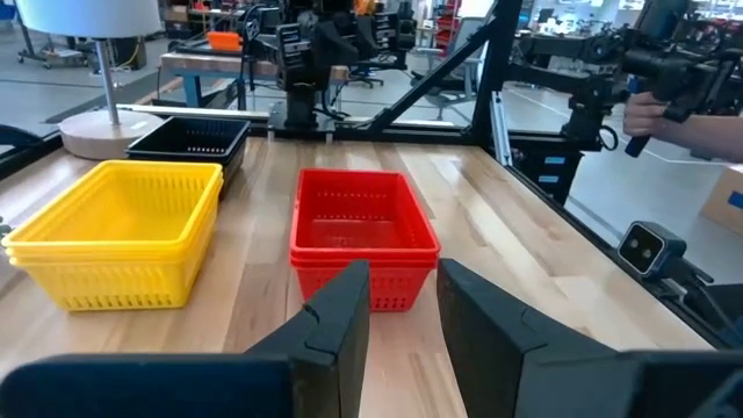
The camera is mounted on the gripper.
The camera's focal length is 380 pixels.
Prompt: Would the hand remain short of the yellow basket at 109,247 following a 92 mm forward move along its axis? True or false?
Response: True

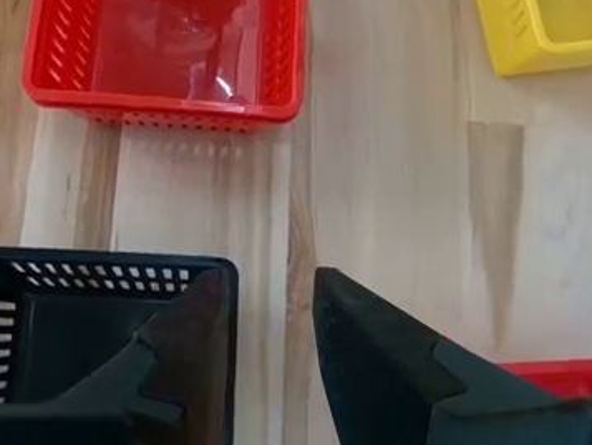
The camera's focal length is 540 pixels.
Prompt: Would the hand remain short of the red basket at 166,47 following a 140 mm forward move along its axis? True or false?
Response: True

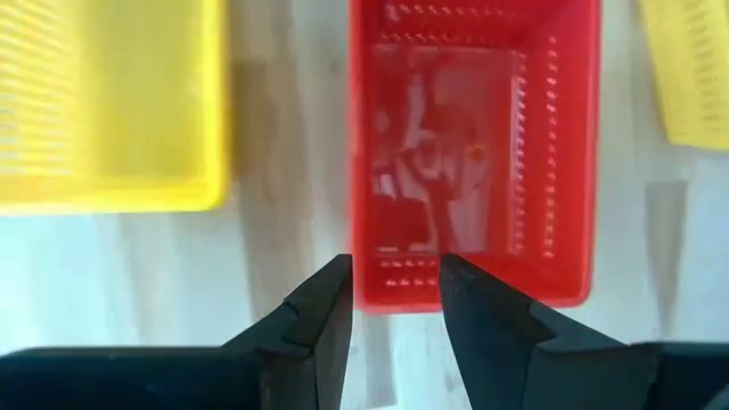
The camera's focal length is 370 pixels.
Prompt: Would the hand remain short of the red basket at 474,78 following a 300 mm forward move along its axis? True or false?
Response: False

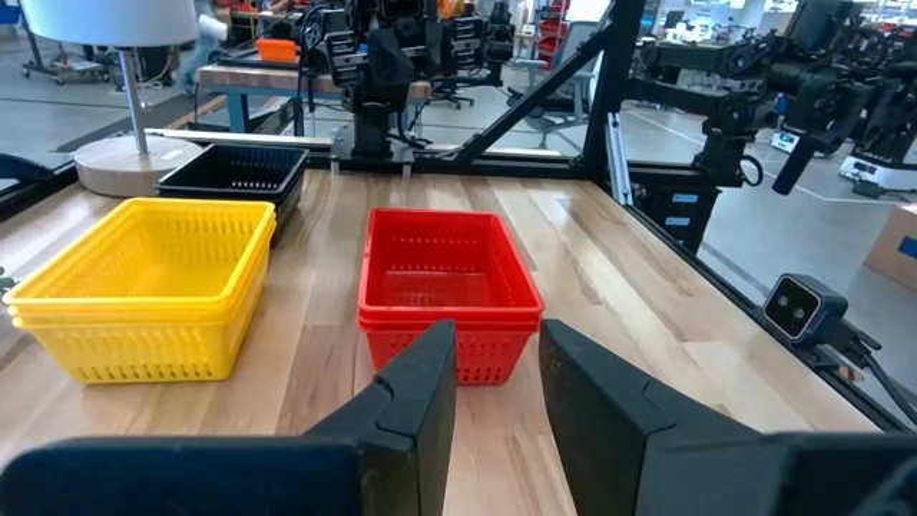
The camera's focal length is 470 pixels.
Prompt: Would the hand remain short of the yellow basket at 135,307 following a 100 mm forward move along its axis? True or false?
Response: True

